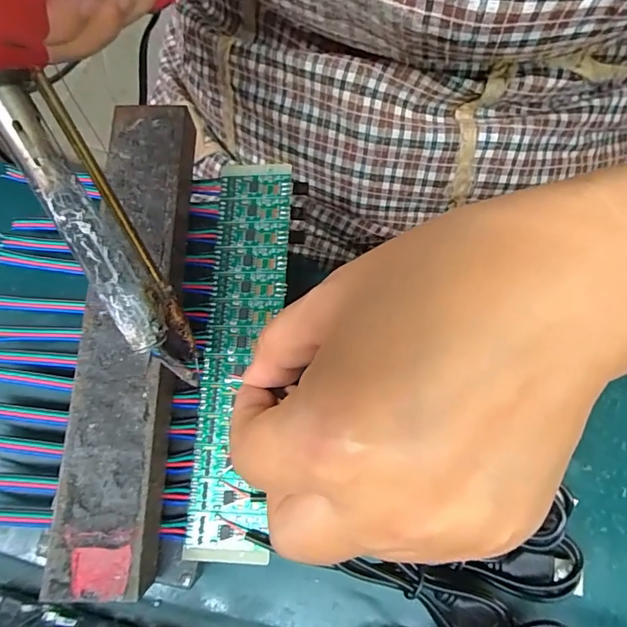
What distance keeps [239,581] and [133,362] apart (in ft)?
0.317

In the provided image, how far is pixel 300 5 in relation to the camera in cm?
20.5

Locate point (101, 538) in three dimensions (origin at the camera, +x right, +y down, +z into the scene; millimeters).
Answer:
(-70, 75, 155)

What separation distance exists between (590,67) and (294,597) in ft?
0.894

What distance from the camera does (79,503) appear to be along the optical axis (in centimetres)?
15.8

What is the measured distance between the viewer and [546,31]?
0.535 ft

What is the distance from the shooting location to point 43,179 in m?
0.135

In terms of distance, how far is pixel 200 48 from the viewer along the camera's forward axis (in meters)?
0.275

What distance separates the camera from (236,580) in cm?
18.5

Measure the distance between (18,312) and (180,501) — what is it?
112 millimetres

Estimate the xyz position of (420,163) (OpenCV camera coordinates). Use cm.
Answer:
(5.9, -8.2, 25.5)

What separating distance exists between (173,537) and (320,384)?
0.359 ft

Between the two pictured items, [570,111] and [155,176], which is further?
[570,111]

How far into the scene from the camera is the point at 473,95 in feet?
0.759

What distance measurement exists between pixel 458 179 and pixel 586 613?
20.8 cm

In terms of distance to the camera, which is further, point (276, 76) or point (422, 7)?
point (276, 76)

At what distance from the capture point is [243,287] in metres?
0.199

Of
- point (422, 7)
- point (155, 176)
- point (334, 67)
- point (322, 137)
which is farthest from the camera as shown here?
point (322, 137)

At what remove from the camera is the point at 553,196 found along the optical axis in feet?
0.379

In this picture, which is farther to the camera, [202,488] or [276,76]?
[276,76]

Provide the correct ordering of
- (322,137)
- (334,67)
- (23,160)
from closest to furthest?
(23,160) < (334,67) < (322,137)

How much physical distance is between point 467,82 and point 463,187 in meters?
0.053

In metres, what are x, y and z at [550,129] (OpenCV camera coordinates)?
(0.125, -0.096, 0.244)
